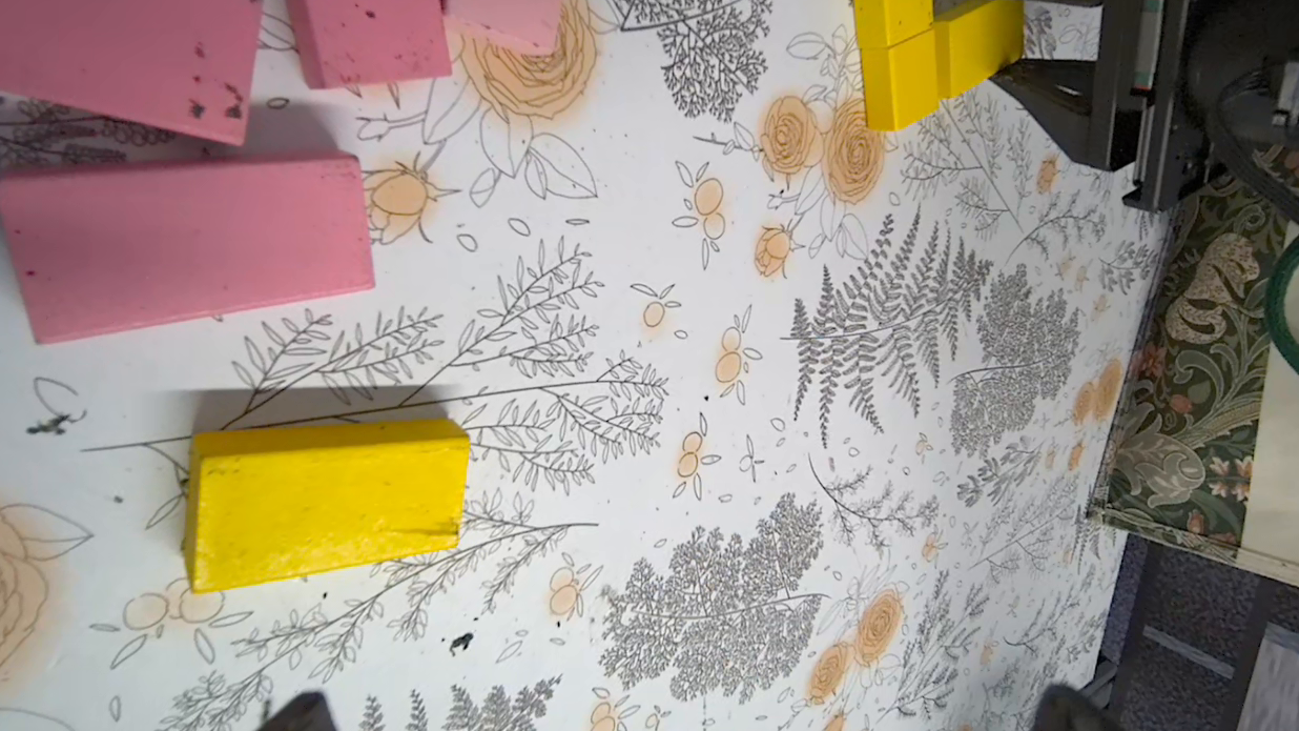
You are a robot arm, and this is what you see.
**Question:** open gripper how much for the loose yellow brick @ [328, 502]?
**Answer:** about 3.3 centimetres

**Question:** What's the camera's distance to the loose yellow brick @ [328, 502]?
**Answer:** about 16.7 centimetres

